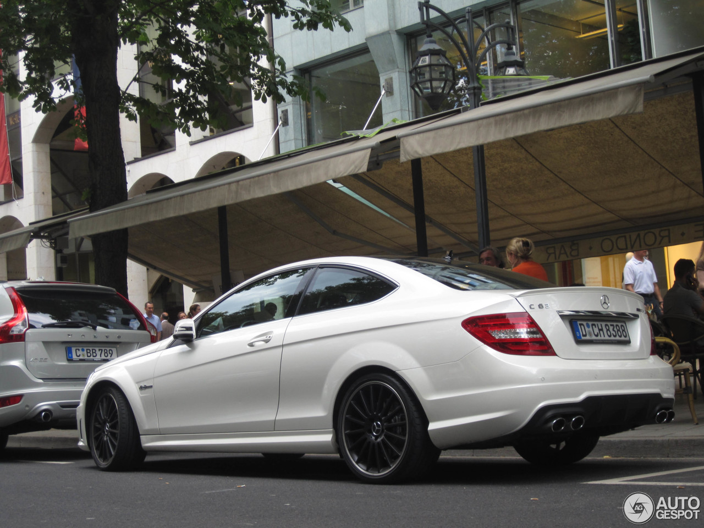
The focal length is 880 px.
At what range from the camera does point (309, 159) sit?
32.3 ft

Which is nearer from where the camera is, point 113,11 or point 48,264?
point 113,11

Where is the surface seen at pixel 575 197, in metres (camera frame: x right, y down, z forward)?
(2.86, -0.86, 11.32)

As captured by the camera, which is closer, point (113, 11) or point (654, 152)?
point (654, 152)

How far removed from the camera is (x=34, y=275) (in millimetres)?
31062

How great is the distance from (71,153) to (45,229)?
747 inches

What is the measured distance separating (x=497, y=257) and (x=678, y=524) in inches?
180

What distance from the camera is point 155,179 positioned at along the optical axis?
27.1m

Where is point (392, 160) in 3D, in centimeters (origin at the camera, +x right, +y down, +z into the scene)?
(53, -134, 1141)

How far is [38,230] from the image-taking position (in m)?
14.8

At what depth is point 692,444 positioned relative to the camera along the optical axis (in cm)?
618

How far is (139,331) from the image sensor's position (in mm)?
9523

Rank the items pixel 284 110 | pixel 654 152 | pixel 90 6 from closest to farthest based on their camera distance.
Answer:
1. pixel 654 152
2. pixel 90 6
3. pixel 284 110

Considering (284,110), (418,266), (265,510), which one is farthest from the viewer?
(284,110)

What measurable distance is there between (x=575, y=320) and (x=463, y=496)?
3.95 feet

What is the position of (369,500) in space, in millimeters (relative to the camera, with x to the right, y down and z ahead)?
(94, 1285, 4801)

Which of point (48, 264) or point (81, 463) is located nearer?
point (81, 463)

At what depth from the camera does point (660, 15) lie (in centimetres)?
1620

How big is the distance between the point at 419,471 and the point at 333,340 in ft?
3.27

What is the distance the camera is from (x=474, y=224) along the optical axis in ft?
42.3

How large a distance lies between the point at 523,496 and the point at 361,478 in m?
1.13

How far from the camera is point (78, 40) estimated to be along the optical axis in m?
13.4

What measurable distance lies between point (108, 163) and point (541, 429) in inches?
392
